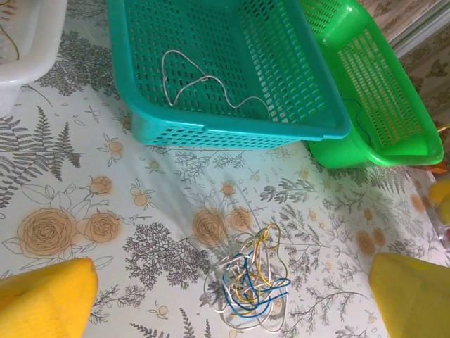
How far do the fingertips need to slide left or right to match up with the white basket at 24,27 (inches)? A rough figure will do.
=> Just about 8 in left.
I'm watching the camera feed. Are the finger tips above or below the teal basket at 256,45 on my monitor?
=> The finger tips appear below the teal basket at 256,45 in the frame.
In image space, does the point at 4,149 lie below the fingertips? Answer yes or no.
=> No.
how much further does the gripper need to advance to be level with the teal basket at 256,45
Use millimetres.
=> Looks like 401 mm.
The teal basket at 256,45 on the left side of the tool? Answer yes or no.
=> No
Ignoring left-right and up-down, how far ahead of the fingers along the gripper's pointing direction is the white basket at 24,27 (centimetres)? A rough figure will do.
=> Estimated 24 cm.
